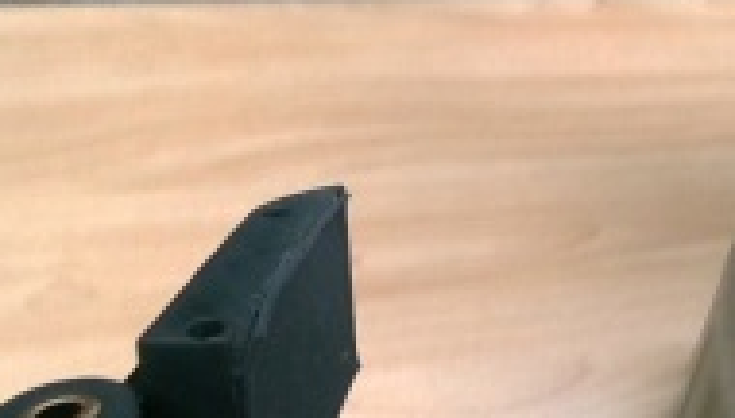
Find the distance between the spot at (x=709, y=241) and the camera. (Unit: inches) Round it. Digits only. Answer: 13
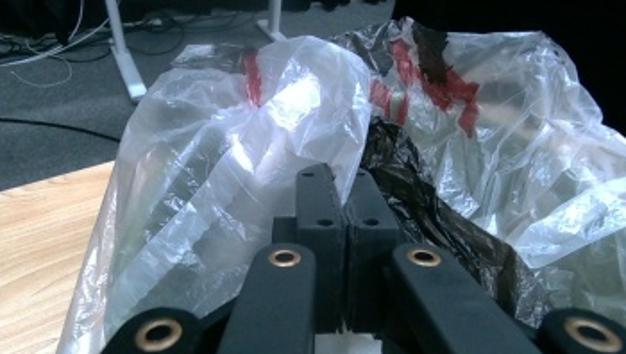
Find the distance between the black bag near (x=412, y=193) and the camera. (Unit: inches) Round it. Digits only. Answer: 9
